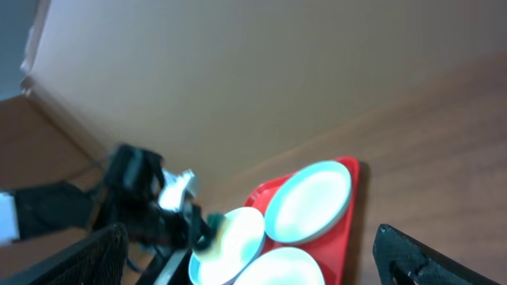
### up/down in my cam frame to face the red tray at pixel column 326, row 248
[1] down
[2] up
[1]

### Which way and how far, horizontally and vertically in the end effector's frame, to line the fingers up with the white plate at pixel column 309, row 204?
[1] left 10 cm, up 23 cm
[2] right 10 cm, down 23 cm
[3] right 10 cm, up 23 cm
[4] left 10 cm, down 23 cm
[2]

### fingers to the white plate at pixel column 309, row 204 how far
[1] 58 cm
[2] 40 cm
[2]

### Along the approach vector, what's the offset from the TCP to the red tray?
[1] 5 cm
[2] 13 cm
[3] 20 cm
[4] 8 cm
[3]

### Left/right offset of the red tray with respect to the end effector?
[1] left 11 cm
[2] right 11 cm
[2]

